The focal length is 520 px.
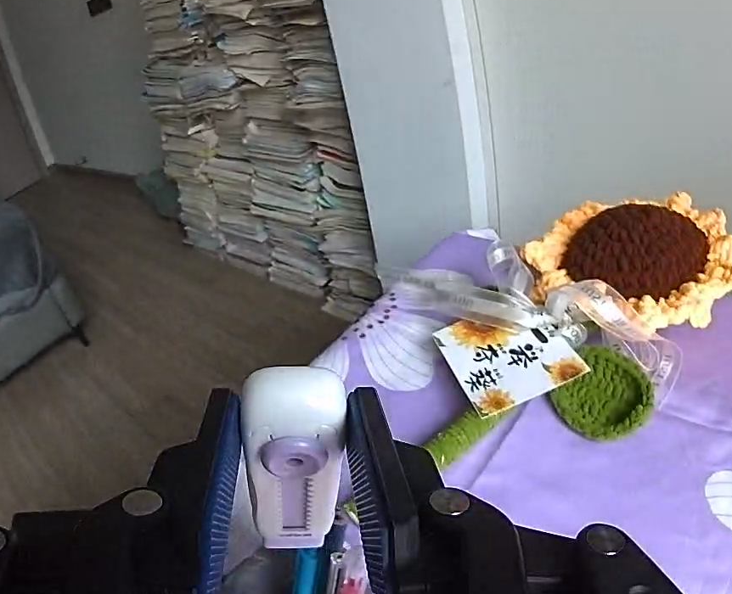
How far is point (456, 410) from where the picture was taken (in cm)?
39.7

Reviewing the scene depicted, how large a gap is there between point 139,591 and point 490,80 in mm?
832

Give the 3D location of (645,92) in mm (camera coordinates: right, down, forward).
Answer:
(400, -274, 616)

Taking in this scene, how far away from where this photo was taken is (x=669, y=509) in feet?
0.935

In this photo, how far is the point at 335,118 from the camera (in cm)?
103.2

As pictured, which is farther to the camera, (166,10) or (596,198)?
(166,10)

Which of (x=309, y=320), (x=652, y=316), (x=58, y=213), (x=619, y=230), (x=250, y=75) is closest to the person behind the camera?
(x=652, y=316)

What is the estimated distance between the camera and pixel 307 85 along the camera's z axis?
3.332 feet

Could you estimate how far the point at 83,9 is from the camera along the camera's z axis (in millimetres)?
1950

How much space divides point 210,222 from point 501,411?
144.9 cm

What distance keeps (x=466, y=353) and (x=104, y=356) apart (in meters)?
1.272

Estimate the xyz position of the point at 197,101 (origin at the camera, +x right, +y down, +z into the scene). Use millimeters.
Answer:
(-450, -534, 1302)

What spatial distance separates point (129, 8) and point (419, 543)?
2.267 metres

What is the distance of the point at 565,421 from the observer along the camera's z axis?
36.5 cm

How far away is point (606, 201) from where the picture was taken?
75.5cm

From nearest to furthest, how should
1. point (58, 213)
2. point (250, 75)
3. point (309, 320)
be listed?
1. point (250, 75)
2. point (309, 320)
3. point (58, 213)

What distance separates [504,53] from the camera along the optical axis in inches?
28.32

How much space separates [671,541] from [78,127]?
10.650 ft

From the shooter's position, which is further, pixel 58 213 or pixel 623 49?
pixel 58 213

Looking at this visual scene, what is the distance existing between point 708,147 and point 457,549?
74.3 cm

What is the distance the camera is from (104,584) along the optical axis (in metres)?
0.056

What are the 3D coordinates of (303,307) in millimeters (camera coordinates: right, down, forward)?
(-170, 29, 1430)

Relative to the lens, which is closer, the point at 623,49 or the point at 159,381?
the point at 623,49
